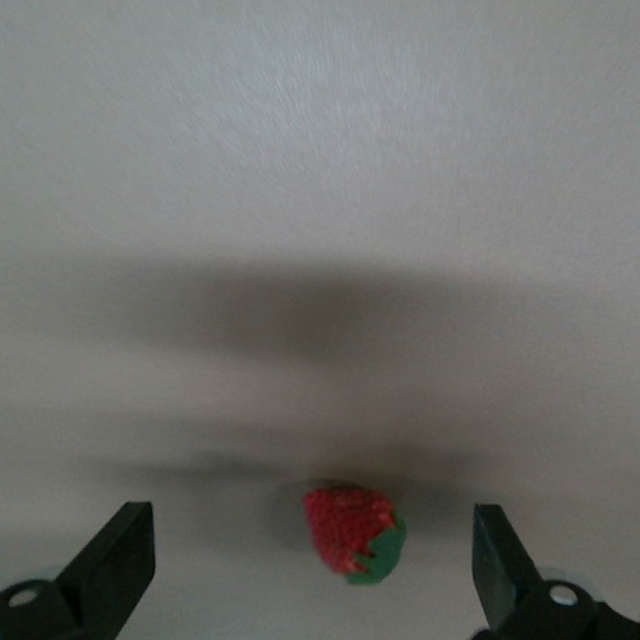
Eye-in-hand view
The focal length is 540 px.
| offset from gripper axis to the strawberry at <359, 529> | right by 0.5 inches, down by 0.5 inches |
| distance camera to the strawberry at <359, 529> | 7.2 inches |
